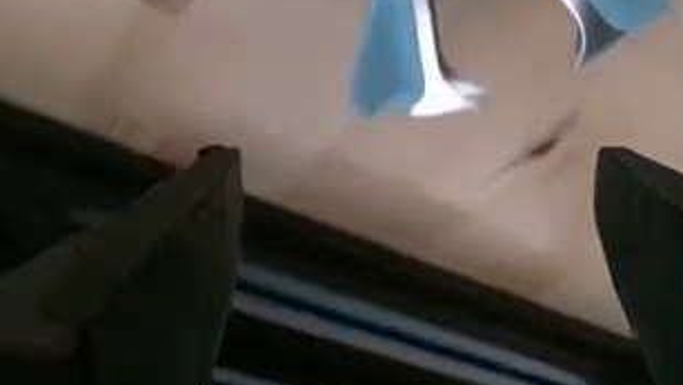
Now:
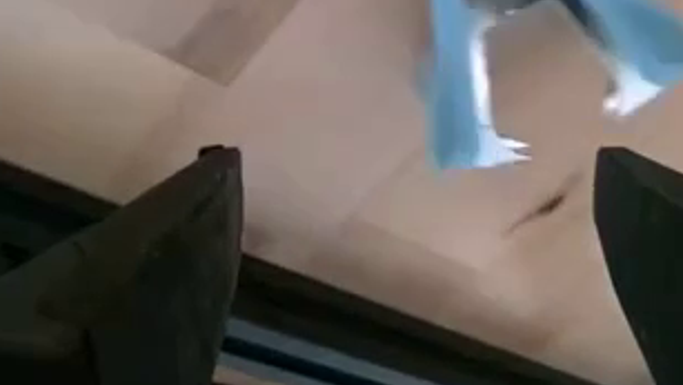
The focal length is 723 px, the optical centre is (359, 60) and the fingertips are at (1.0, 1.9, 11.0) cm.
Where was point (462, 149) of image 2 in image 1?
[403, 96]
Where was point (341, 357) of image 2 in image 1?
[329, 294]
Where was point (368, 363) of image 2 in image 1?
[359, 302]
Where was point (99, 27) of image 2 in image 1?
out of view
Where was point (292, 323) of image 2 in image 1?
[273, 258]
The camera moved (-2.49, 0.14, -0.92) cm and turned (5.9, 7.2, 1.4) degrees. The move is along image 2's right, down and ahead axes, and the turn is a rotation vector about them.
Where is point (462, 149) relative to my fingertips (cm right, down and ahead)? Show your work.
Same point in image 1: (403, 96)
Lens distortion: small
Corrected for the turn = (403, 96) rotated by (-5.9, -7.2, -1.4) degrees = (314, 171)
Disparity in x = 314 - 462 = -148 px
Pixels from centre = 314 - 359 = -45 px
Depth = (focal length * move right - pixels from centre * move ahead) / disparity = (723 * (-2.49) - (-45) * (-0.92)) / (-148) = (-1800.27 - 41.4) / (-148) = -1841.67 / (-148) = 12.4 cm
Right of the camera = (x - centre x) * depth / focal length = (462 - 359) * 12.4 / 723 = 1.8 cm
Down from the camera = (y - centre y) * depth / focal length = (149 - 60) * 12.4 / 723 = 1.5 cm
From the fingertips = (right, down, depth) - fingertips = (1.8, 1.5, 12.4) - (1.0, 1.9, 11.0) = (0.8, -0.4, 1.4) cm
Is that point where the fingertips would close? maybe
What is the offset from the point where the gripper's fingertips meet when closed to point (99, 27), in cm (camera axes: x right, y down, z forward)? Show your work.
Same point in image 1: out of view, so can't triangulate
Estimated depth ~ 12.6 cm
Right of the camera = (x - centre x) * depth / focal length = (99 - 359) * 12.6 / 723 = -4.5 cm
Down from the camera = (y - centre y) * depth / focal length = (27 - 60) * 12.6 / 723 = -0.6 cm
From the fingertips = (right, down, depth) - fingertips = (-4.5, -0.6, 12.6) - (1.0, 1.9, 11.0) = (-5.5, -2.5, 1.6) cm
Is that point where the fingertips would close? no
